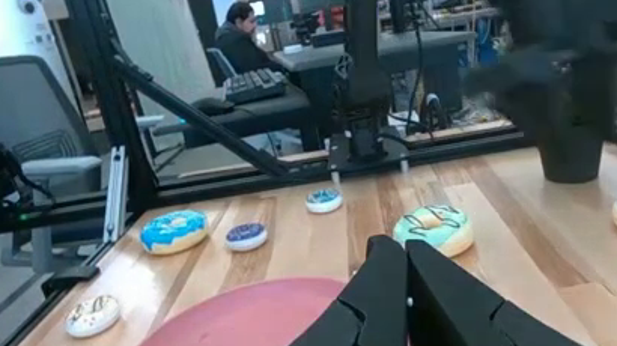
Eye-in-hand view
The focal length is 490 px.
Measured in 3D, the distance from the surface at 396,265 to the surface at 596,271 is 16 in.
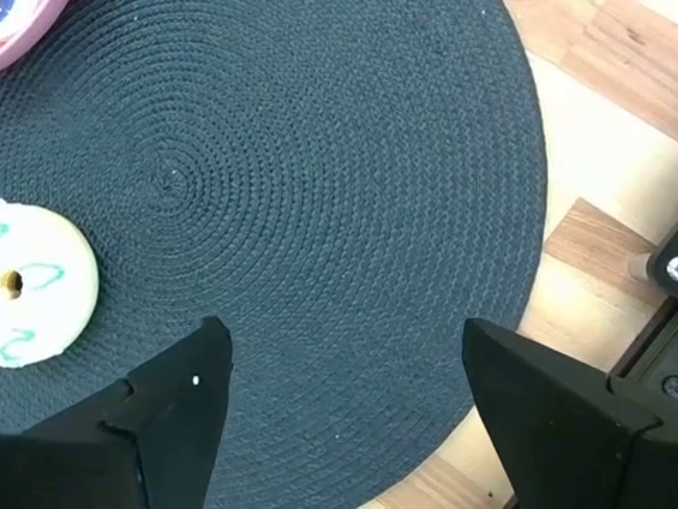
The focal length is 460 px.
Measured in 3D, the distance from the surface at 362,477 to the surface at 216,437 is 6 in.
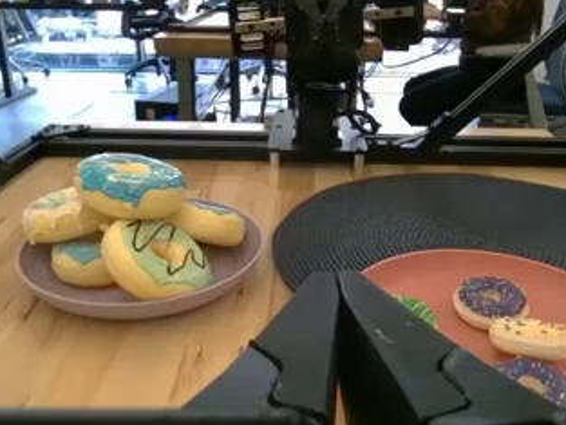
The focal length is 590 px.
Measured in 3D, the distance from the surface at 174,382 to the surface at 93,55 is 174 in.
